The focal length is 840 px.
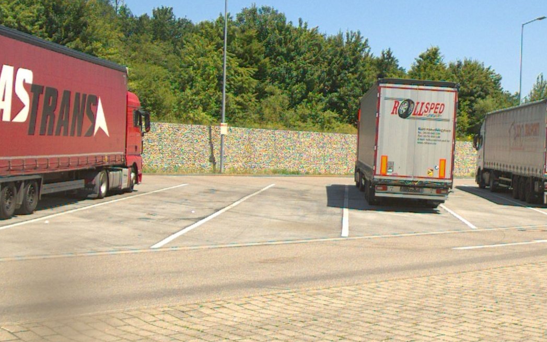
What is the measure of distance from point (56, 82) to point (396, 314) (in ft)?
51.8

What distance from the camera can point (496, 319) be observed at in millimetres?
7785

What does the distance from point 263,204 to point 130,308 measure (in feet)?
63.2

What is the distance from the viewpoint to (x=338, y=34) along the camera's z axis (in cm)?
6371

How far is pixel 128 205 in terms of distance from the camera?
81.3 feet

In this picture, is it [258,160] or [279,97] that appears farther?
[279,97]

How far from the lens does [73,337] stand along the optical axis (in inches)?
272

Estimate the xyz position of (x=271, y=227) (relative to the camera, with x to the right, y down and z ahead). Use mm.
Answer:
(-36, 1283, 20058)

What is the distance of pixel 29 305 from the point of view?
890 cm

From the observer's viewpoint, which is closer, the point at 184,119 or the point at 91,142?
the point at 91,142

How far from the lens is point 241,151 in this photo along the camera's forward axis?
50195mm

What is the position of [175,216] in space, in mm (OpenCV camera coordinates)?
(-2460, 1115, 21737)

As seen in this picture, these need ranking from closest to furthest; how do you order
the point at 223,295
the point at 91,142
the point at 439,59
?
1. the point at 223,295
2. the point at 91,142
3. the point at 439,59

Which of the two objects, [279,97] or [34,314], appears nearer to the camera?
[34,314]

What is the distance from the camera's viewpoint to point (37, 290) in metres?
10.4

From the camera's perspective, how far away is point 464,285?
9811mm

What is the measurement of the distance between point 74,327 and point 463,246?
10589 mm

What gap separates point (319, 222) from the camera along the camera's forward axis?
21.9 meters

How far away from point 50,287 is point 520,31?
2456 inches

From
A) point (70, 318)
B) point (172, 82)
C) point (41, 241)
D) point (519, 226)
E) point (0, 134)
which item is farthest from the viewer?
point (172, 82)

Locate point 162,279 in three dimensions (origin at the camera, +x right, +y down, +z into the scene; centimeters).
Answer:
(-144, 135, 1127)

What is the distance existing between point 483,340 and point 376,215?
17653mm

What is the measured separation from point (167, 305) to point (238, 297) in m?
0.92
